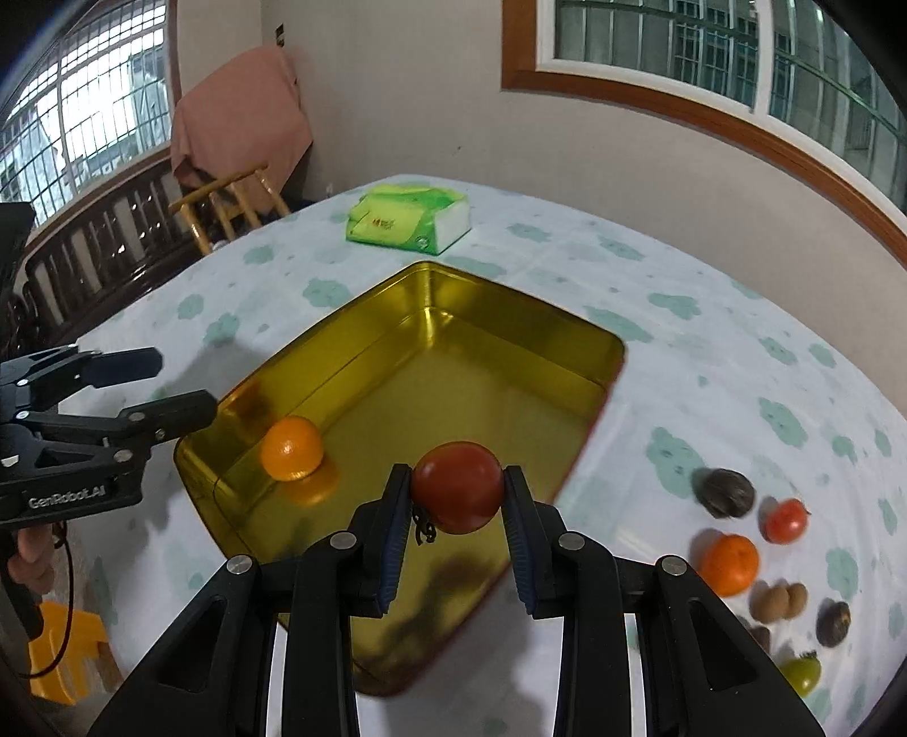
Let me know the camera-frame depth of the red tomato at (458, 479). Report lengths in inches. About 4.2 inches
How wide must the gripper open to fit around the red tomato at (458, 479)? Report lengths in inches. About 1.1 inches
